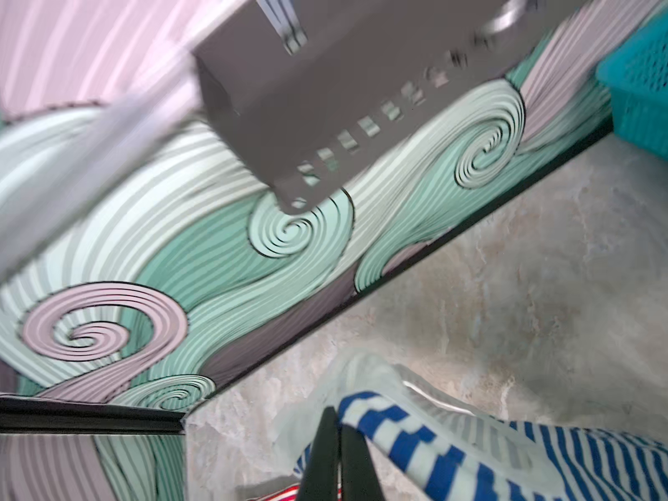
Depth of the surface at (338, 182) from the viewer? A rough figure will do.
Roughly 0.15 m.
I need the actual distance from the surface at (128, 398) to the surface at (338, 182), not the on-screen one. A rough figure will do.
Looks like 0.57 m.
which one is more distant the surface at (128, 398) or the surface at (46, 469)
The surface at (128, 398) is deeper.
